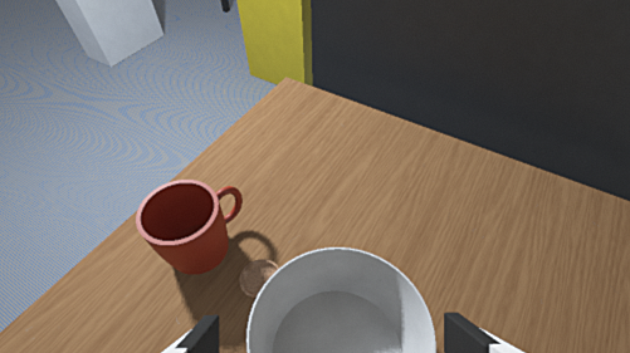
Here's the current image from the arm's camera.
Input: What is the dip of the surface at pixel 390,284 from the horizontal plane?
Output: 83 deg.
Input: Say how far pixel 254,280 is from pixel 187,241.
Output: 10 centimetres.
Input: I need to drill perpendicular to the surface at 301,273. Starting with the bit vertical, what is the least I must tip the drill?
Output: 83 deg.
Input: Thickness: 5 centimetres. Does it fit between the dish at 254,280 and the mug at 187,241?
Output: No.
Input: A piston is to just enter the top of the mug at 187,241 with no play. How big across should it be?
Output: 8 centimetres.
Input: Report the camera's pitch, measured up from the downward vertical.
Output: 41 deg.
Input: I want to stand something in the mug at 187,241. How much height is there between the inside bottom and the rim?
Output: 8 centimetres.
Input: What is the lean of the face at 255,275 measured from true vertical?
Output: 88 deg.
